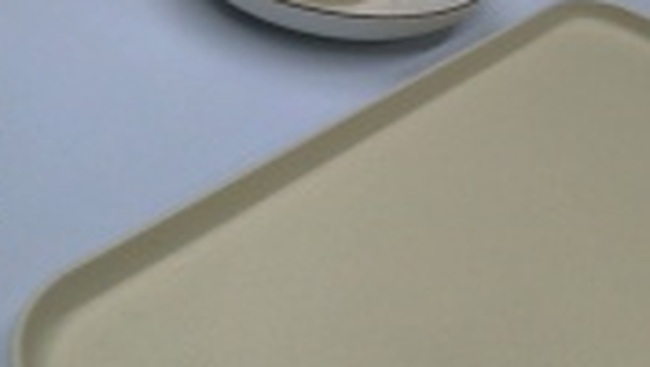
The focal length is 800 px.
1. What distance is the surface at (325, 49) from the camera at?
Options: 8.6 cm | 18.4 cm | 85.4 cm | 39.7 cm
39.7 cm
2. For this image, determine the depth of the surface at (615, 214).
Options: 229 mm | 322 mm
322 mm
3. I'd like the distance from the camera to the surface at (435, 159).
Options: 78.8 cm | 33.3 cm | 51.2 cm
33.3 cm
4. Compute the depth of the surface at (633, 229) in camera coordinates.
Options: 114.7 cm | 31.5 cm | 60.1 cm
31.5 cm
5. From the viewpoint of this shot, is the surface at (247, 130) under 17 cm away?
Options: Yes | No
No
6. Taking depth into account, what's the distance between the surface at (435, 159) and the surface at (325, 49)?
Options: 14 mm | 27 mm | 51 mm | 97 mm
97 mm
